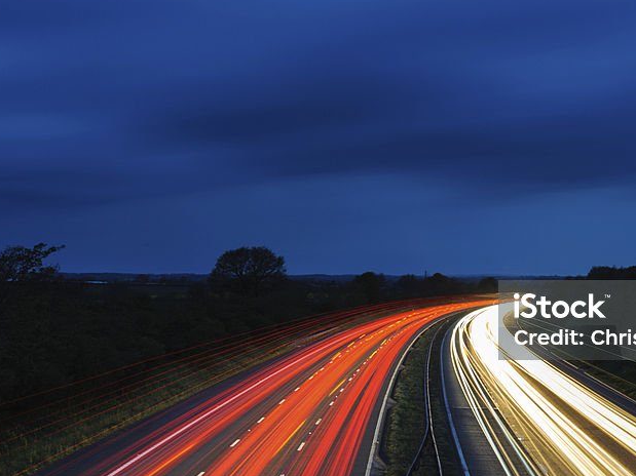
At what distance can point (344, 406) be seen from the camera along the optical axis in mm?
41100

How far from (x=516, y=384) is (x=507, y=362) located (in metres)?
11.8

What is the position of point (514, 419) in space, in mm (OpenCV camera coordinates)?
(10334, 9541, 36493)

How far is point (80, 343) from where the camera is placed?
173 ft

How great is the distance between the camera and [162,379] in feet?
174

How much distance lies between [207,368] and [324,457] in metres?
30.2

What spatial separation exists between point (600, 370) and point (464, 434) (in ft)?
83.5

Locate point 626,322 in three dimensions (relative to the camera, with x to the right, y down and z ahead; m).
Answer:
(27.45, 7.62, 60.42)

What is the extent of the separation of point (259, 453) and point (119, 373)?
87.1 ft

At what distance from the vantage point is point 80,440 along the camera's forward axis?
3425cm

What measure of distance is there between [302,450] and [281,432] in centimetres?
396

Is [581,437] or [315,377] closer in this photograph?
[581,437]

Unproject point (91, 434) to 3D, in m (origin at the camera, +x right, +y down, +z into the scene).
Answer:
(-10.69, 9.38, 35.57)

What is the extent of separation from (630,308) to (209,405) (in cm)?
4020

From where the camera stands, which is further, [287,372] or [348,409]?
[287,372]

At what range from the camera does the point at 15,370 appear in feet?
148

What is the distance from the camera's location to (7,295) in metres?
68.9

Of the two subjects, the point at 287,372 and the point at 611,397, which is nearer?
the point at 611,397

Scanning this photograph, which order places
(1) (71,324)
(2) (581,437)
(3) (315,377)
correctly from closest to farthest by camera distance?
(2) (581,437) < (3) (315,377) < (1) (71,324)

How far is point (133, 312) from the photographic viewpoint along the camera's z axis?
256 feet

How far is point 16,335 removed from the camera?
2170 inches

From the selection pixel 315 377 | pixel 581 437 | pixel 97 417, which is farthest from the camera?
pixel 315 377

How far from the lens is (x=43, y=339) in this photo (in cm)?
5309
